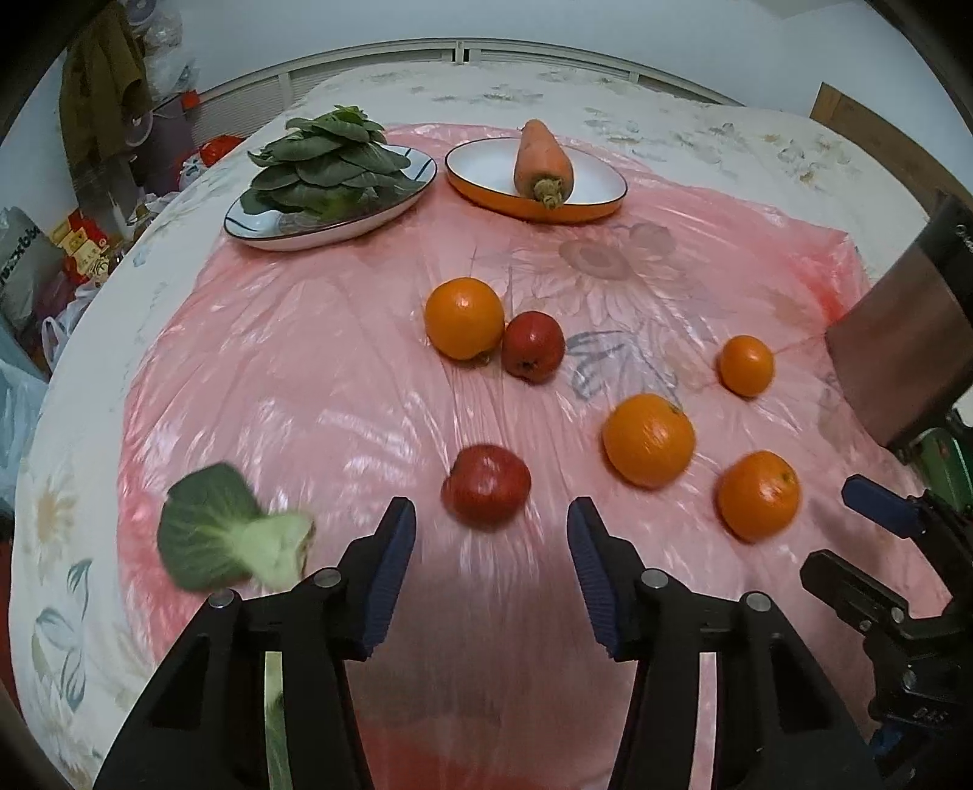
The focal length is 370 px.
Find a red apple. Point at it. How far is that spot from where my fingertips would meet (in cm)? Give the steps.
Where the fingertips would meet: at (487, 507), depth ≈ 13.1 cm
Red apple: at (485, 485), depth ≈ 13.3 cm
Forward = object depth - fingertip depth = 13.3 - 13.1 = 0.2 cm
Right of the fingertips ≈ -0.1 cm
Down from the fingertips ≈ -0.8 cm
Straight-line distance = √(forward² + right² + down²) = √(0.2² + (-0.1)² + (-0.8)²) = 0.8 cm
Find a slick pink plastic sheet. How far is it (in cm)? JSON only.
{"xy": [304, 377], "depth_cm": 16.6}
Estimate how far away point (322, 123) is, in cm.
17.5
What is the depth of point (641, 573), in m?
0.078
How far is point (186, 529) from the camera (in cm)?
11.7
